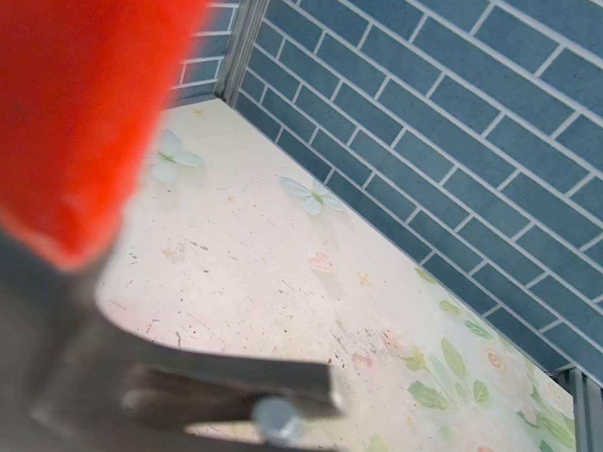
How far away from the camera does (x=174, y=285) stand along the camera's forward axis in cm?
34.2

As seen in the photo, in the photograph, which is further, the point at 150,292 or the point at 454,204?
the point at 454,204

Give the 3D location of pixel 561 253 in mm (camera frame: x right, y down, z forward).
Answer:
(352, 39, 545)

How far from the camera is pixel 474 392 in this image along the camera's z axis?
45.3 cm

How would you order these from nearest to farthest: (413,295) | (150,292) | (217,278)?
(150,292) < (217,278) < (413,295)

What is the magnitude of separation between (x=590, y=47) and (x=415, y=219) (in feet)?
0.907

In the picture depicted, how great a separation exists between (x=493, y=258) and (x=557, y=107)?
208mm

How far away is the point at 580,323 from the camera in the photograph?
0.566 m

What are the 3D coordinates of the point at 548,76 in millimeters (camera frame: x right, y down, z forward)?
(290, -165, 483)

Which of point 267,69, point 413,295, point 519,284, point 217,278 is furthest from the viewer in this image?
point 267,69

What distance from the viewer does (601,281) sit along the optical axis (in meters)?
0.534

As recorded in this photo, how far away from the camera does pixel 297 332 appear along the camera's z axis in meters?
0.379

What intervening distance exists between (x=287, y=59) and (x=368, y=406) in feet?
1.695

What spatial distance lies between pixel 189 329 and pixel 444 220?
44.5 centimetres

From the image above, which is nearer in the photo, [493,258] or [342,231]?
[342,231]

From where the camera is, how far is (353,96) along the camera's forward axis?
0.597 meters

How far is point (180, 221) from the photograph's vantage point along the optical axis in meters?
0.400

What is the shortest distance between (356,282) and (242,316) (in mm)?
182

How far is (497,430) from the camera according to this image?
1.416 ft

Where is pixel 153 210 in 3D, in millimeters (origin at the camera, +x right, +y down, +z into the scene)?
(-173, -15, 391)

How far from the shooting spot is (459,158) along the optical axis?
561 millimetres

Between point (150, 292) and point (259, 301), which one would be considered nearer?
point (150, 292)

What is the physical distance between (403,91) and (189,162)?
331 millimetres
